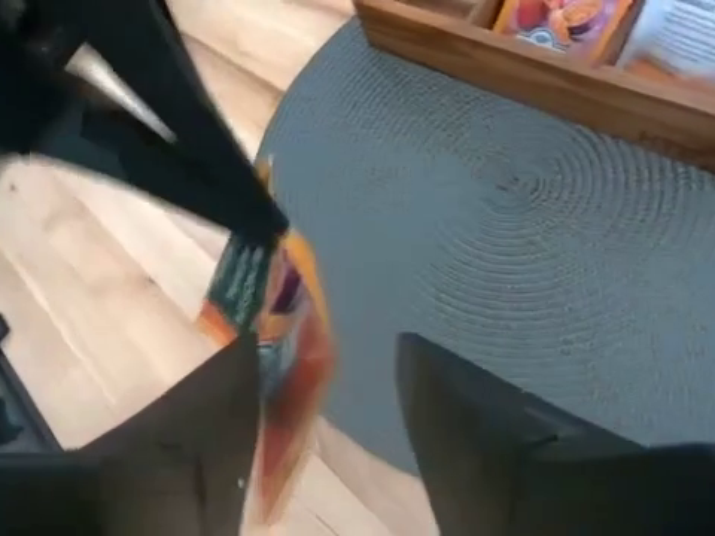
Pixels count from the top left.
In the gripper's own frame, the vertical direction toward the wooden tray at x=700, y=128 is up.
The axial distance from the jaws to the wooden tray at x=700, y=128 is 14.9 cm.
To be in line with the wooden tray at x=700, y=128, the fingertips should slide 19.2 cm to the right.
